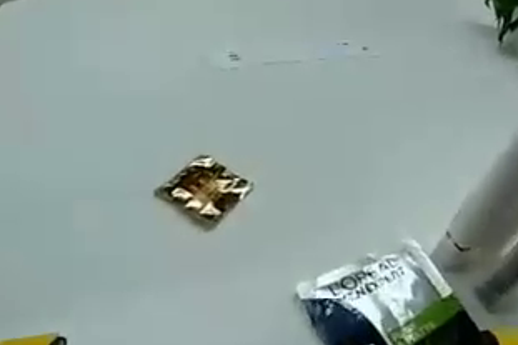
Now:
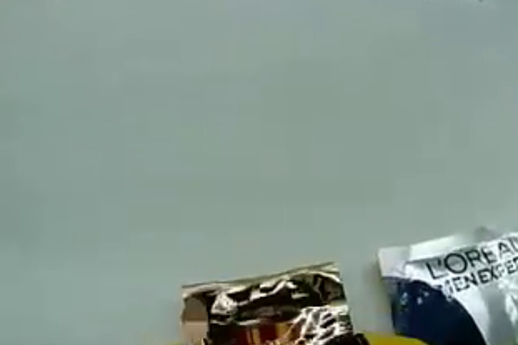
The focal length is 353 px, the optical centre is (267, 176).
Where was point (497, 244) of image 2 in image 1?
[378, 265]
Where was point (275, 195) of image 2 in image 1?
[224, 261]
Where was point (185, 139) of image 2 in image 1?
[155, 230]
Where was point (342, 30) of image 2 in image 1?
[250, 117]
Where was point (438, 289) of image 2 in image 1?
[339, 301]
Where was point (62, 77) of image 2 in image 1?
[40, 185]
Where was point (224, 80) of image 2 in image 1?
[170, 179]
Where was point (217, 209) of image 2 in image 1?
[189, 276]
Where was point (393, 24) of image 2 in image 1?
[290, 101]
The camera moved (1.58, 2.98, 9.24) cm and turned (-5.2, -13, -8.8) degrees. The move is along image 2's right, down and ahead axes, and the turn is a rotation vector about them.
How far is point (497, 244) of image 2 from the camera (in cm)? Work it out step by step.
Same point in image 1: (378, 265)
Lens distortion: too large to triangulate
Depth by eye ≈ 15.4 cm
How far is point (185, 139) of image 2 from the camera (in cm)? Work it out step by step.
Same point in image 1: (155, 230)
Lens distortion: too large to triangulate
Depth by eye ≈ 19.5 cm
